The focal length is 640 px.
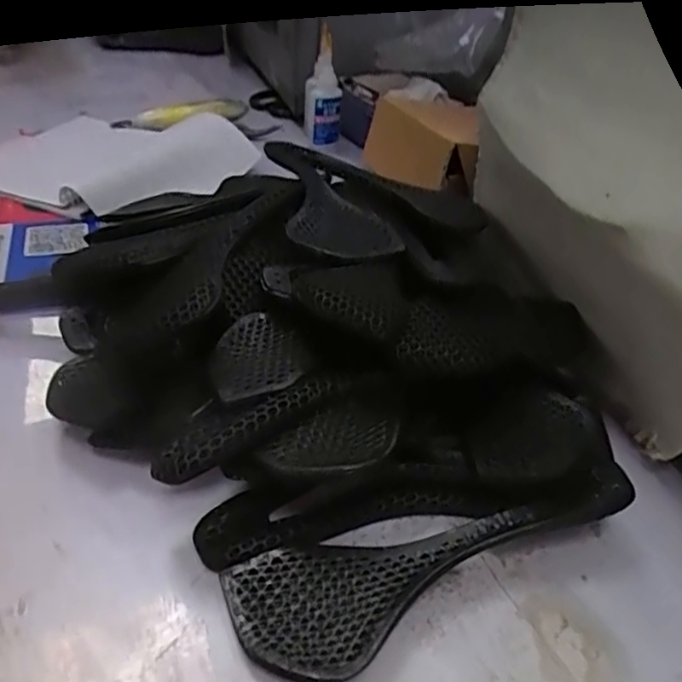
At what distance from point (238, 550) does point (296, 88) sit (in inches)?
24.57

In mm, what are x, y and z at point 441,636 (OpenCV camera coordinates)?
(51, 151, 327)

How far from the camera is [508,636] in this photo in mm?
328

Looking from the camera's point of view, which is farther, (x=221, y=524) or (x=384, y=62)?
(x=384, y=62)

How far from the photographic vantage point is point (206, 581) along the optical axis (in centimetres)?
34.5

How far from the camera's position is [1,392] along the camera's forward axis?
461 millimetres

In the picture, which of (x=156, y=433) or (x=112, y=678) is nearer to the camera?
(x=112, y=678)

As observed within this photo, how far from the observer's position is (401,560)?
33.7 centimetres

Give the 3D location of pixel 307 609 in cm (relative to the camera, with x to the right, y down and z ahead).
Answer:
(-1.7, 13.4, 31.9)

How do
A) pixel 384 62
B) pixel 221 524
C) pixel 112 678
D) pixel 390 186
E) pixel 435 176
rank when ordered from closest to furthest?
1. pixel 112 678
2. pixel 221 524
3. pixel 390 186
4. pixel 435 176
5. pixel 384 62

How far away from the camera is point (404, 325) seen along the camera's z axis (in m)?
0.38

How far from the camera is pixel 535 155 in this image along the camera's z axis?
16.50 inches

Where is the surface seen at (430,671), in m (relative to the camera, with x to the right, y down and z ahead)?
(0.044, 0.161, 0.312)

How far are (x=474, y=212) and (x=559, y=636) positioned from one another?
340mm

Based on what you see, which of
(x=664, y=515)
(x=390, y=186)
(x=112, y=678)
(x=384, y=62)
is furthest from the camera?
(x=384, y=62)

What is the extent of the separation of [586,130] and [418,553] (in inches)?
10.25

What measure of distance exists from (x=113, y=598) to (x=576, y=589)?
250 millimetres

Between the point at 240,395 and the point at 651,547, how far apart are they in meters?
0.26

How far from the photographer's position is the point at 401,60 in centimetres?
78.7

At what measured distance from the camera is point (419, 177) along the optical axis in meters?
0.60

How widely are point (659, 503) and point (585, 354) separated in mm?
115

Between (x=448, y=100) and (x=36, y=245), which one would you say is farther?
(x=448, y=100)

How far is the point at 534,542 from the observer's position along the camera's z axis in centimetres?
37.3
